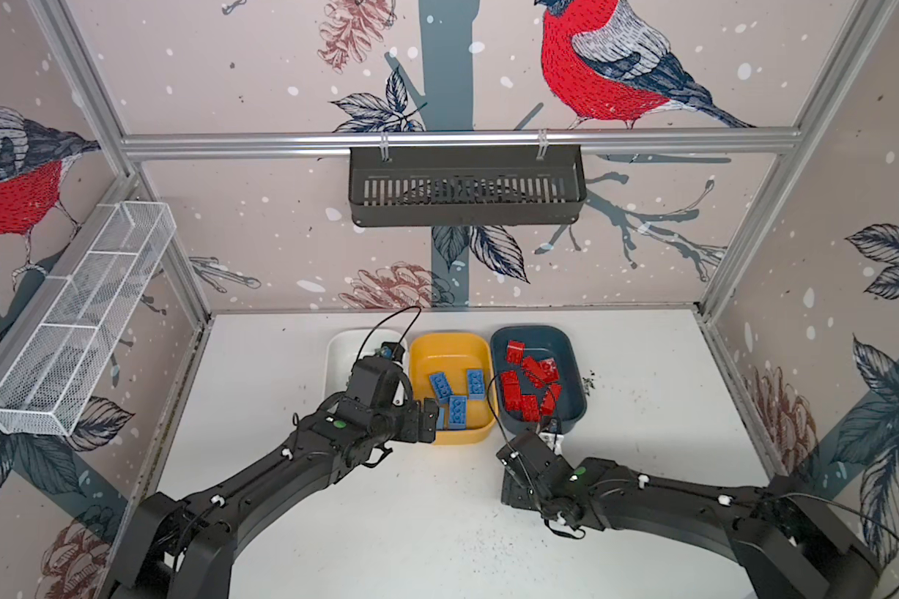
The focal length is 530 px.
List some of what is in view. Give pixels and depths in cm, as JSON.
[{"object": "white wire mesh basket", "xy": [45, 391], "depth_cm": 70.7}, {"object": "black wire shelf basket", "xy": [426, 187], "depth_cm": 108.1}]
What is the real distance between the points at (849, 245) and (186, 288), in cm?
125.4
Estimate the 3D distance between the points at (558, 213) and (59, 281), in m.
0.80
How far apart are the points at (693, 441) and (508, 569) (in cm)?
44.2
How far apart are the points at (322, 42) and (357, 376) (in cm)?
55.9
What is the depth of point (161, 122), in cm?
93.0
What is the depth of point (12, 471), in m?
0.72
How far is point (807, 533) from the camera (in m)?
0.50
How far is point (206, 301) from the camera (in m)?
1.25
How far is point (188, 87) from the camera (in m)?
0.90
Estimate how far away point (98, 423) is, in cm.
91.6
